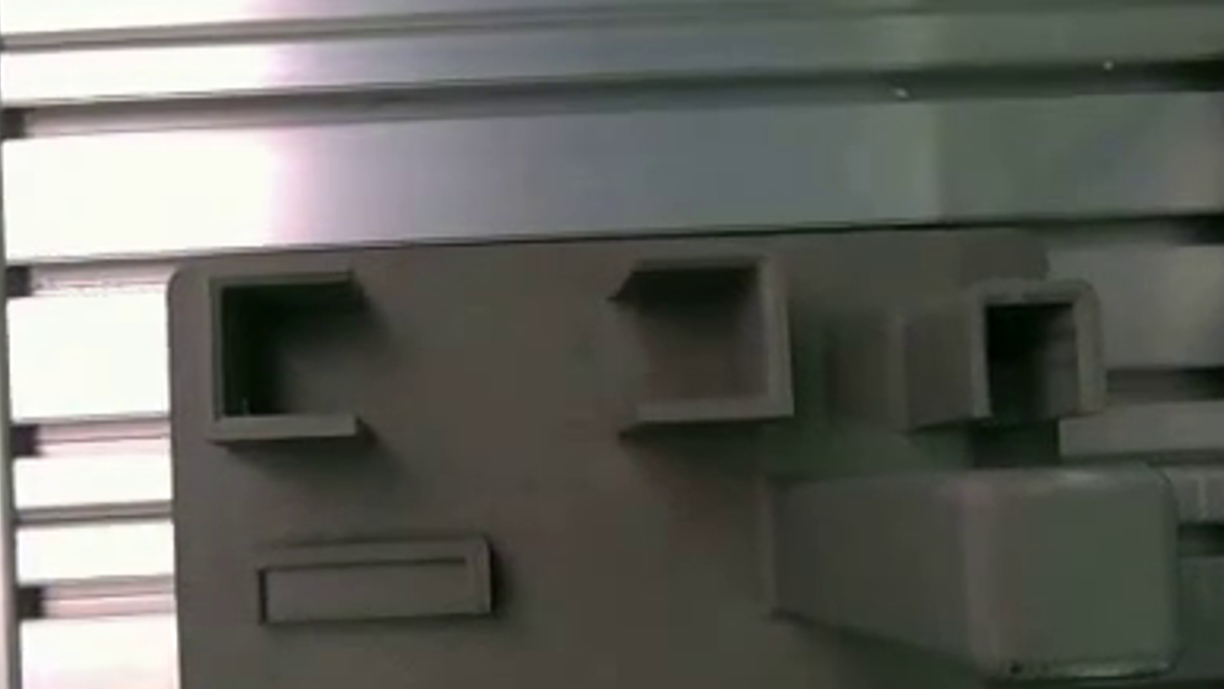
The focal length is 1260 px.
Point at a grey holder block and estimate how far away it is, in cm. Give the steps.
Position in the image: (1010, 573)
Edges: (975, 472), (975, 668)
Size in pixels = 668 - 472 = 196 px
Real size ≈ 2.7 cm
Distance from the camera = focal length × real size / size in pixels = 1260 × 2.7 / 196 = 17.4 cm
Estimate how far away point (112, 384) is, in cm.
30.9
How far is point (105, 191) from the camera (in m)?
0.310
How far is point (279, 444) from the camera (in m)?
0.277
